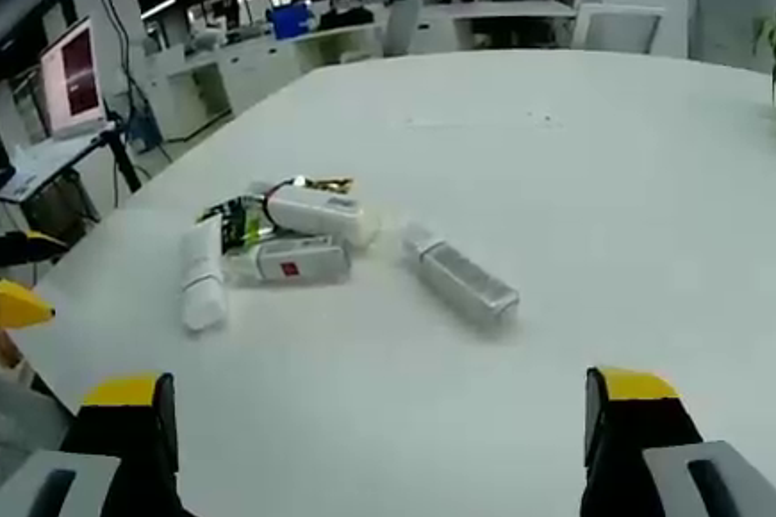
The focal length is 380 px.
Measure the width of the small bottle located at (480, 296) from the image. 3.5 cm
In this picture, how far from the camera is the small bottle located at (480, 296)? 24.4 cm
